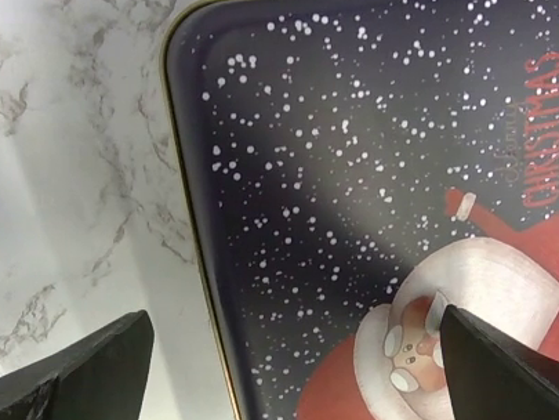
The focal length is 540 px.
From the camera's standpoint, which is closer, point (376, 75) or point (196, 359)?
point (376, 75)

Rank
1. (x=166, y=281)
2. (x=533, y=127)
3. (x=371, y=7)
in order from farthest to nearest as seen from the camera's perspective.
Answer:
(x=166, y=281)
(x=533, y=127)
(x=371, y=7)

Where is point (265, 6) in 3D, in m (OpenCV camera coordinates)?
(-0.003, -0.042, 0.117)

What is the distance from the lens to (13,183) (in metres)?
0.153

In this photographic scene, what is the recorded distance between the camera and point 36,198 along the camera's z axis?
0.156m

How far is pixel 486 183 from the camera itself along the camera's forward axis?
5.56 inches

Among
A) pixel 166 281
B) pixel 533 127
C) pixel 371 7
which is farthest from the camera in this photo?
pixel 166 281

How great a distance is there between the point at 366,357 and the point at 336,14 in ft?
0.288

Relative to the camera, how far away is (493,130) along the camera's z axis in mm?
138

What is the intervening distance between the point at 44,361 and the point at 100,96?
3.19 inches

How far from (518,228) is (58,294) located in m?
0.136

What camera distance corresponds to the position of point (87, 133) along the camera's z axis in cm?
15.8

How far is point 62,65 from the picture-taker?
0.499ft

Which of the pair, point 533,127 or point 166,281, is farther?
point 166,281

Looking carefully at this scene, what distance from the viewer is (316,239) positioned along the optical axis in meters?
0.133

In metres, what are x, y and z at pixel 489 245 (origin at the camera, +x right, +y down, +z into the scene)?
(0.058, 0.010, 0.147)

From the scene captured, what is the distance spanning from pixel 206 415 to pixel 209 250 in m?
0.093

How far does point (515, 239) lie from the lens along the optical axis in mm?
149

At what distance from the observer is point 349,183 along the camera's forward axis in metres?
0.130

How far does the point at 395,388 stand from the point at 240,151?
3.27 inches

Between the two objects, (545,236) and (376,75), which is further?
(545,236)

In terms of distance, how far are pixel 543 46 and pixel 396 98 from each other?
0.044 m

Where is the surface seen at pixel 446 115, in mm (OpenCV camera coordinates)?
(41, -23, 132)
